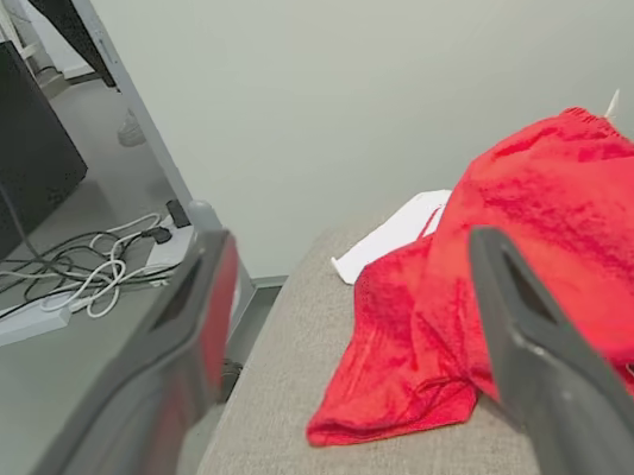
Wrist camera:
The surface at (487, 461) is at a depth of 26.2 cm.
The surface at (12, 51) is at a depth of 176.9 cm.
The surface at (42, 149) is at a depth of 183.9 cm.
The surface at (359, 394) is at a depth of 31.8 cm.
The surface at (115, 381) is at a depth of 7.5 cm.
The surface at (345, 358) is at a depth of 35.4 cm.
